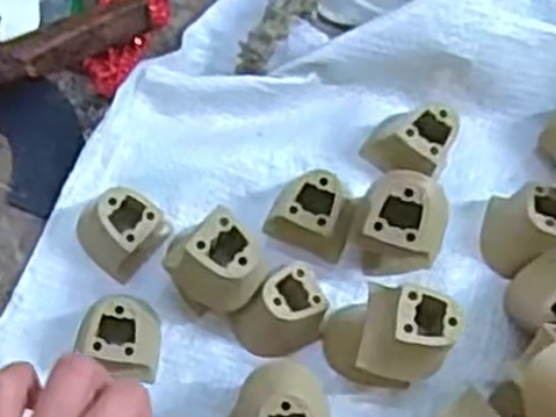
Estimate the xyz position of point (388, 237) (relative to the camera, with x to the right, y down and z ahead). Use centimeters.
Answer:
(5.2, 1.5, 44.1)

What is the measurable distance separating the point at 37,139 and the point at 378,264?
7.93 inches

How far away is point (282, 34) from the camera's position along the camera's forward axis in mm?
533

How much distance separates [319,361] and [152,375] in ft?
0.289

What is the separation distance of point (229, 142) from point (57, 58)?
0.350 ft

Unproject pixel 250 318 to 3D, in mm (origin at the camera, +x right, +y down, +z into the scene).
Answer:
(-15, 57, 456)

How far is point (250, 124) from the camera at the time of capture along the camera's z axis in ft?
1.703

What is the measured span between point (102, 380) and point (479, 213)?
0.260m

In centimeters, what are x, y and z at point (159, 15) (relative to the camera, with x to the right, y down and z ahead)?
(-7.0, -11.3, 52.9)

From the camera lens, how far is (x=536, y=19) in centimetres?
53.1

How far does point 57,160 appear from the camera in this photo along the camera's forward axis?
492mm

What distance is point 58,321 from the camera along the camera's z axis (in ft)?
1.532

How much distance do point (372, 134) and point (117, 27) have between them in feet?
0.507

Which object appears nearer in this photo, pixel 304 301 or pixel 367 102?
pixel 304 301

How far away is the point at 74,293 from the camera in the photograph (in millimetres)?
473

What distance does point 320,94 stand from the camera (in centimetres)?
53.3

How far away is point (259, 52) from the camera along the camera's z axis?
1.655 feet

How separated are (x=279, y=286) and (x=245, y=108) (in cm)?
12.2

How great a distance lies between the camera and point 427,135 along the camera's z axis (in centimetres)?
49.1
